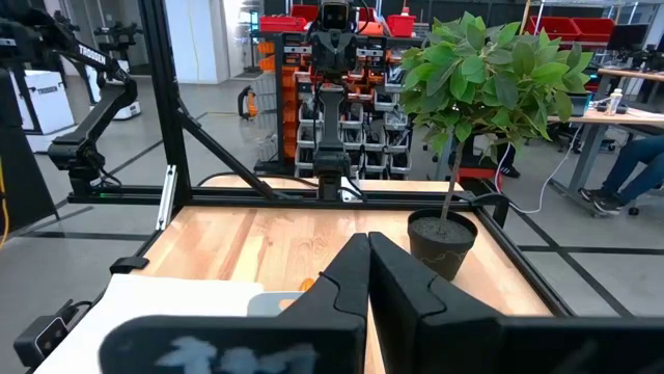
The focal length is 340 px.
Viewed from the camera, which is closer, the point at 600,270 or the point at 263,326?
the point at 263,326

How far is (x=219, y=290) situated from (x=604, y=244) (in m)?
2.465

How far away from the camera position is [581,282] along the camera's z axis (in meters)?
1.767

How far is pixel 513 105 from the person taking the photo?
0.379 metres

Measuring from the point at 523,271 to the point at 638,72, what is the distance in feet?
12.394

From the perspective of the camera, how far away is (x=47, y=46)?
60.2 cm

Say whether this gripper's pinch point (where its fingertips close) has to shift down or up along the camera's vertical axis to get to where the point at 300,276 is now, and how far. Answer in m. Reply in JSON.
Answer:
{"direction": "down", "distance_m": 0.137}

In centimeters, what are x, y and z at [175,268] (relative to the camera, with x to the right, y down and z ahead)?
(-28.0, 14.2, 59.3)

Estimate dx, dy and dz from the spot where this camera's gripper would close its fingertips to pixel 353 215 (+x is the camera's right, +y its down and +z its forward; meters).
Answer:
(0.037, 0.045, 0.679)

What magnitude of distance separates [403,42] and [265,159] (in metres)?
1.364

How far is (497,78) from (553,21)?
4.054 meters

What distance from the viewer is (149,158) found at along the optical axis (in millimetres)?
2848

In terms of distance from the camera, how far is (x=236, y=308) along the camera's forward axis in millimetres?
500

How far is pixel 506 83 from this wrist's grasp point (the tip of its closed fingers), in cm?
35.6

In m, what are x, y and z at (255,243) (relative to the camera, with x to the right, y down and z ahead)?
(-0.155, 0.110, 0.671)

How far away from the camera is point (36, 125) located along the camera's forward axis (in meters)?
2.823

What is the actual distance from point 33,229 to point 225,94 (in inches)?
121.84

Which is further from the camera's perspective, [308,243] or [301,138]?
[301,138]

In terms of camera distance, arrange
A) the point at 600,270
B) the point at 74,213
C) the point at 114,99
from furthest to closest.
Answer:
the point at 74,213
the point at 600,270
the point at 114,99

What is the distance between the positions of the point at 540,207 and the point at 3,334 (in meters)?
3.158

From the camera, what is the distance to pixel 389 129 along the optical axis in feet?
7.189

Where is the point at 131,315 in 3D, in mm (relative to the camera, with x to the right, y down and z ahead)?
(-289, 181, 475)

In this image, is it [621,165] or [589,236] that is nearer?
[589,236]

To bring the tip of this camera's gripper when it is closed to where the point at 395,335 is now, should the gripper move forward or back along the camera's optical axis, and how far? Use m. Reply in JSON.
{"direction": "back", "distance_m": 0.037}

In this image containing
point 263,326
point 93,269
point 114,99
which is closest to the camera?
point 263,326

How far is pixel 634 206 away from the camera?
2529mm

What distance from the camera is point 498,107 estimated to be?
1.299 feet
